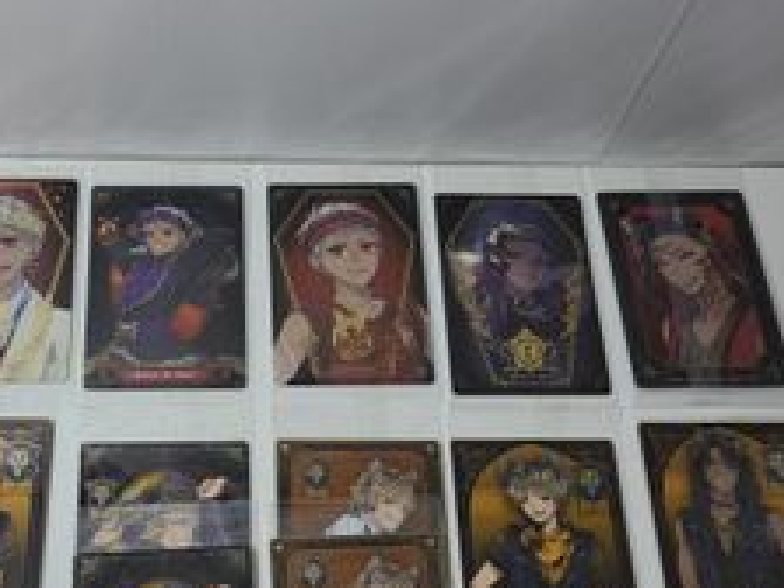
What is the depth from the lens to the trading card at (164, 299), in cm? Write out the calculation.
Opposite edges: (164, 185), (164, 388)
Real size across the line of sight ≈ 7.7 cm
Size in pixels = 388 - 185 = 203 px
Focal length ≈ 920 px
Depth = focal length * real size / size in pixels = 920 * 7.7 / 203 = 34.9 cm
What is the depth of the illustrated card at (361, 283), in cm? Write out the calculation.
Opposite edges: (351, 184), (351, 384)
Real size across the line of sight ≈ 7.6 cm
Size in pixels = 384 - 184 = 200 px
Depth = focal length * real size / size in pixels = 920 * 7.6 / 200 = 35.0 cm
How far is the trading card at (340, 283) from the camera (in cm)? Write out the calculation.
Opposite edges: (351, 184), (351, 384)
Real size across the line of sight ≈ 7.6 cm
Size in pixels = 384 - 184 = 200 px
Depth = focal length * real size / size in pixels = 920 * 7.6 / 200 = 35.0 cm
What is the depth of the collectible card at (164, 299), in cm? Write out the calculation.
Opposite edges: (164, 185), (164, 388)
Real size across the line of sight ≈ 7.6 cm
Size in pixels = 388 - 185 = 203 px
Depth = focal length * real size / size in pixels = 920 * 7.6 / 203 = 34.4 cm
